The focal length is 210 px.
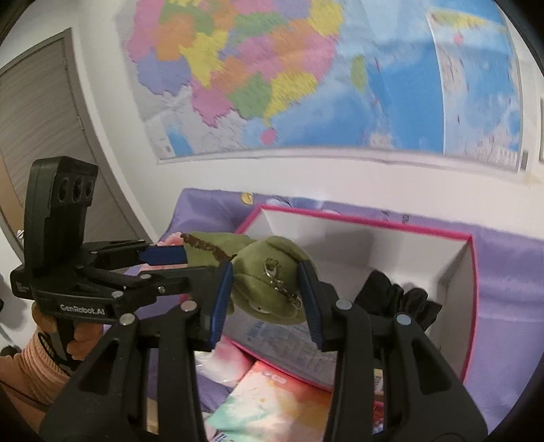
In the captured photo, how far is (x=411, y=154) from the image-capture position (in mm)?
212

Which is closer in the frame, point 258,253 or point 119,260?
point 258,253

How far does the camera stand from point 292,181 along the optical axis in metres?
0.37

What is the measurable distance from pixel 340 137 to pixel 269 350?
0.29m

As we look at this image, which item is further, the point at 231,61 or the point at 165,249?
the point at 231,61

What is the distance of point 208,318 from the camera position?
7.0cm

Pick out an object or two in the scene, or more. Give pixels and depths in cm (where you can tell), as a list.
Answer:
- small metal keychain clasp (275, 282): 10.6 cm
- colourful packet (272, 401)
- box (473, 271)

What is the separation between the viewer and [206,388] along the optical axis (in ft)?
0.60

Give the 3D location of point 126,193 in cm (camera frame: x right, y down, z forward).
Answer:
(-93.6, -13.7, 120.1)

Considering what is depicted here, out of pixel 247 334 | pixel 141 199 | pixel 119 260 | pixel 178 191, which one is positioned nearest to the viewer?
pixel 119 260

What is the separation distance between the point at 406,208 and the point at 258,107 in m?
0.28

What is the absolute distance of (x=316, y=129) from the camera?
0.916 ft

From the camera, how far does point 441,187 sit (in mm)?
204

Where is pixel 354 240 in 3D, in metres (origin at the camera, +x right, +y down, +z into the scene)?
(0.109, 0.032, 0.236)

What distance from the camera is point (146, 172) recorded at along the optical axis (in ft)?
2.70

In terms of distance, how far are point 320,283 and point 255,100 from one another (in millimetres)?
309

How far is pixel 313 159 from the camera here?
1.027 ft

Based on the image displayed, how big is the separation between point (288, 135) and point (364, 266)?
226mm
